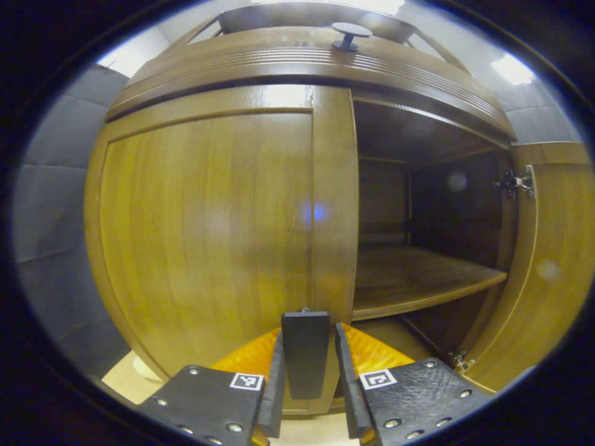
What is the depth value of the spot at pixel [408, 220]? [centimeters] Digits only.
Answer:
58.6
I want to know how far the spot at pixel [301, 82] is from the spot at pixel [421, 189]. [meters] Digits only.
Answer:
0.520
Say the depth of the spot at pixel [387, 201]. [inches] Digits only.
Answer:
22.6
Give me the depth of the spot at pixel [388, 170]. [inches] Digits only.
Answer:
22.2
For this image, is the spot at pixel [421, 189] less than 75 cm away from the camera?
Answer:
yes
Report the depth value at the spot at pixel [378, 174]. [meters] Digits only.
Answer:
0.561
